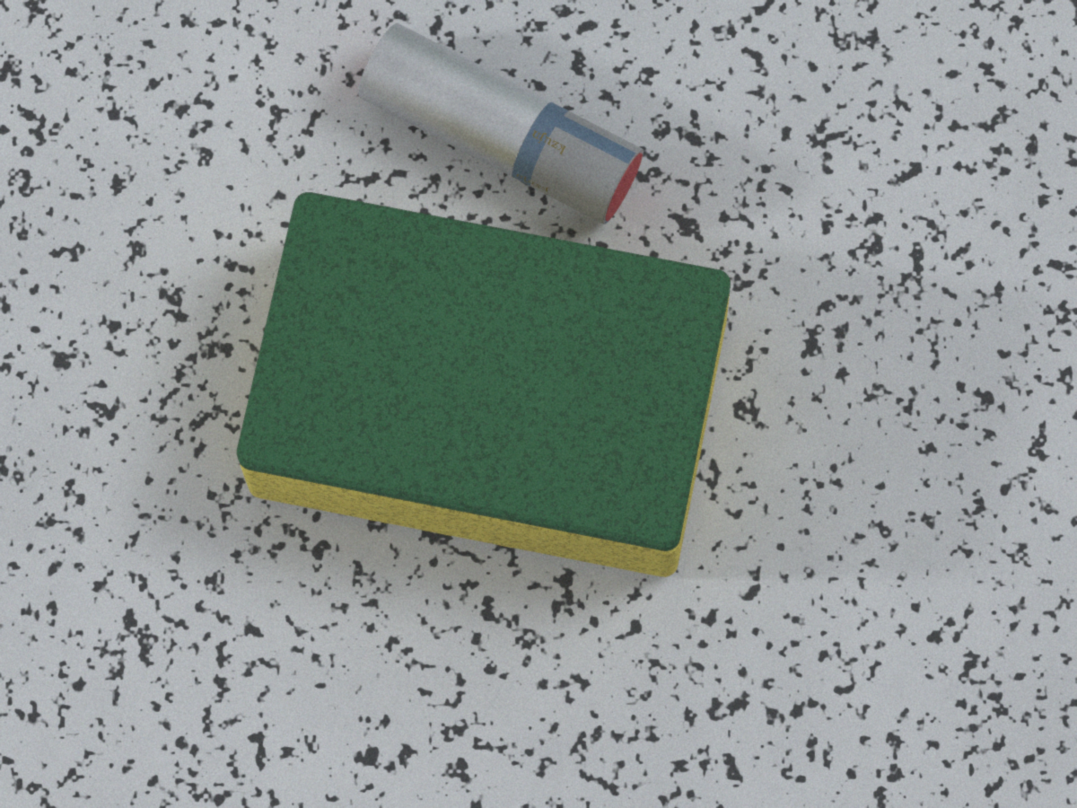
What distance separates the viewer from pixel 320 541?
3.083ft

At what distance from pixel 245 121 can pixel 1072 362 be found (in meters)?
0.215

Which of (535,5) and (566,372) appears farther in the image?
(535,5)

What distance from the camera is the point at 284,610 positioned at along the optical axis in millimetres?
935

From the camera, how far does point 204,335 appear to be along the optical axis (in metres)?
0.954

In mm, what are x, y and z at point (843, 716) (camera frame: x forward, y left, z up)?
(926, -73, -75)

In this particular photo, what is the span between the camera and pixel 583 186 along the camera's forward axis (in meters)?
0.944

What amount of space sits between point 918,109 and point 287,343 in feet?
0.569

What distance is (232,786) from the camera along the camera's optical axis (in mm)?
924

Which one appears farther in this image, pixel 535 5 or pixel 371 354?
pixel 535 5

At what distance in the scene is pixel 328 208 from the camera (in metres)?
0.926

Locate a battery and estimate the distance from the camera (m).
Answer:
[500,123], 0.946 m

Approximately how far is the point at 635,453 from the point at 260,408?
90 mm

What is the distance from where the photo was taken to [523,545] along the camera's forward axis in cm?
93.2

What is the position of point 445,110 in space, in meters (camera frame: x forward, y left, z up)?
(0.949, 0.023, 0.072)

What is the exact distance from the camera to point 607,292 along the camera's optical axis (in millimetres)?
920

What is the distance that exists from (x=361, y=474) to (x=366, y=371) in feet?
0.083
